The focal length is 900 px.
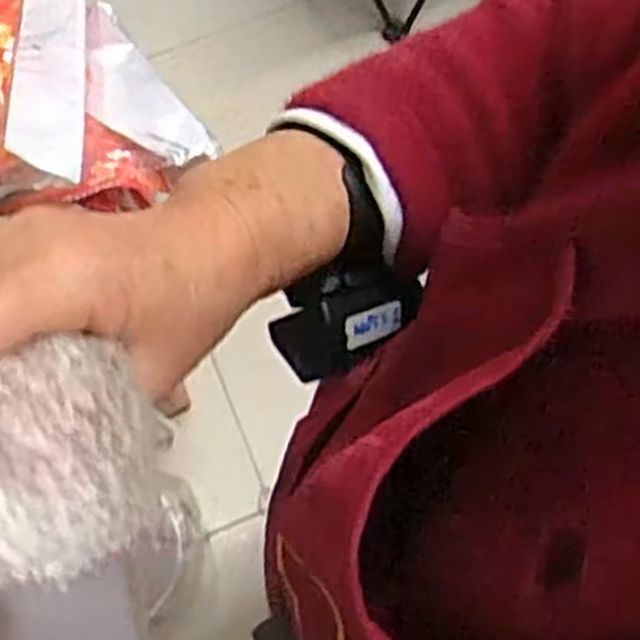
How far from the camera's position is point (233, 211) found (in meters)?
0.317

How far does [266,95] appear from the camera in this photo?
1681 millimetres

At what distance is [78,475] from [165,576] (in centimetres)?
100.0

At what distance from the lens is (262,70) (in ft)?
5.487

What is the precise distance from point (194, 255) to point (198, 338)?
29mm

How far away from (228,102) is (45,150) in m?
1.180

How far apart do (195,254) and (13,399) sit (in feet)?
0.274

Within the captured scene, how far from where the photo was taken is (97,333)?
269 millimetres

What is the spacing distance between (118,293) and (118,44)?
1.801 feet

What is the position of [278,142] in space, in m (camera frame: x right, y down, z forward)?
(-0.016, -0.069, 0.343)

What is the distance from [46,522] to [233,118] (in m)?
1.511

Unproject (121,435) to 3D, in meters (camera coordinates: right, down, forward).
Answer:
(-0.056, 0.032, 0.255)

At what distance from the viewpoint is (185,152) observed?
2.129ft

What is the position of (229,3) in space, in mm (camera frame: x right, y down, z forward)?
(-171, -593, 1634)

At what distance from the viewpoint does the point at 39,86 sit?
1.983 ft

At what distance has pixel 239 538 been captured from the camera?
4.324ft

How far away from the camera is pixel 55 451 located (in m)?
0.244

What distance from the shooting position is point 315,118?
346 mm
